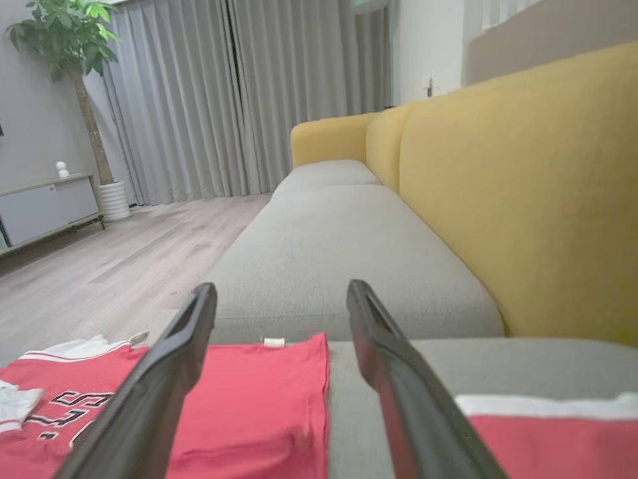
Operator: Please give distance of the yellow backrest at (549, 165) from the surface at (152, 107). In feet, please. Roughly is fine.
Robot: My estimate is 13 feet.
Operator: Need depth of the surface at (262, 89) from the camera. In feet, please. Roughly is fine.
Robot: 11 feet or so.
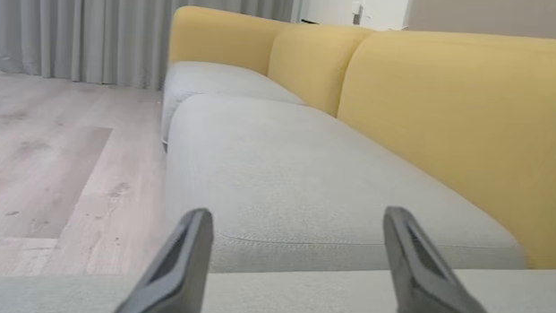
Operator: Please give distance of the surface at (30, 194) from the yellow backrest at (527, 132). In feet, please. Roughly is fine.
Robot: My estimate is 4 feet.
Operator: Need depth of the surface at (416, 176) from the camera. In feet, please. Roughly is fine.
Robot: 3 feet or so.
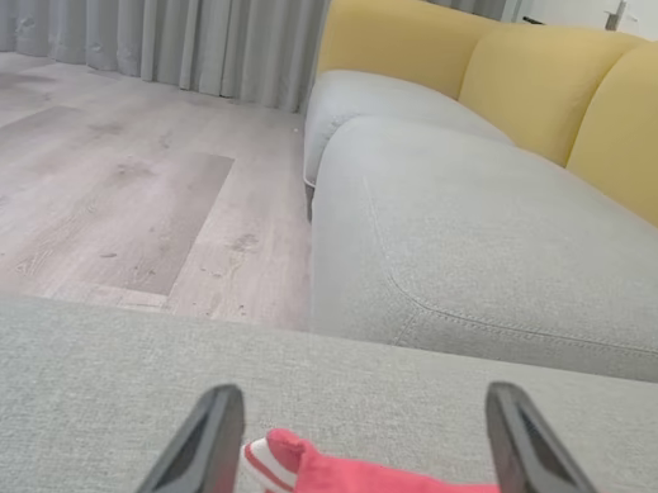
Operator: Please give distance of the surface at (399, 408) from the surface at (425, 15). In feet, please. Roughly is fine.
Robot: My estimate is 9 feet.
Operator: Need depth of the surface at (553, 352) from the camera. In feet, please. Roughly is fine.
Robot: 2 feet or so.
